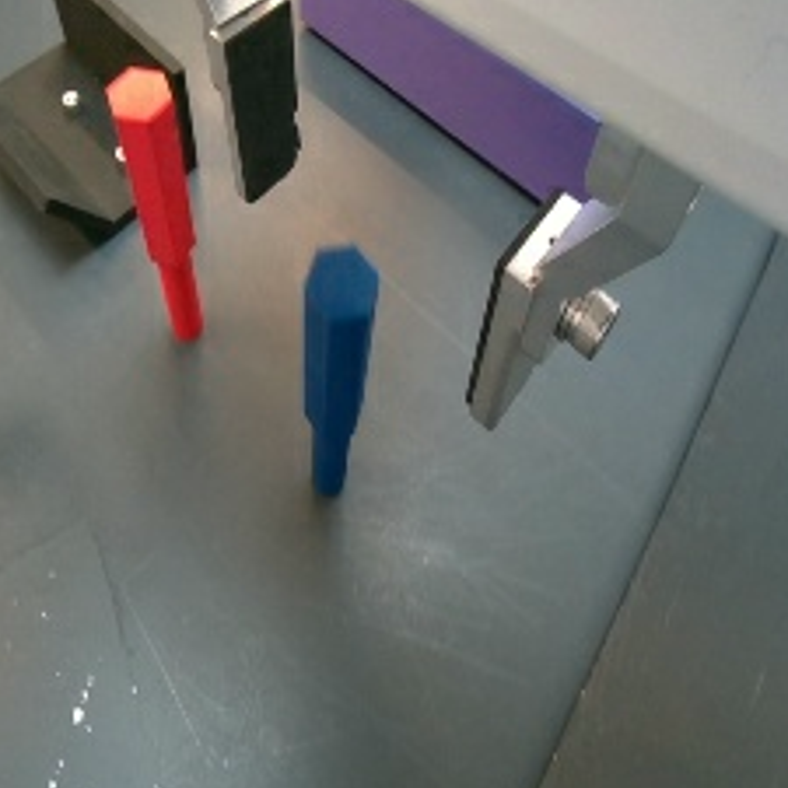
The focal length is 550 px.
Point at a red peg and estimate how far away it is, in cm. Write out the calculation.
Pixel: (141, 99)
Endpoints: (137, 209), (188, 196)
Size in the image = √((188 − 137)² + (209 − 196)²) = 53 px
Actual size ≈ 1.9 cm
Distance = focal length × actual size / size in the image = 550 × 1.9 / 53 = 19.7 cm
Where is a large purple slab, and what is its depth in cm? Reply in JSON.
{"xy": [527, 131], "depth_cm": 29.8}
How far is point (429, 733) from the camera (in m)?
0.204
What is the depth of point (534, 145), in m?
0.299
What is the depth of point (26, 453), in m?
0.239
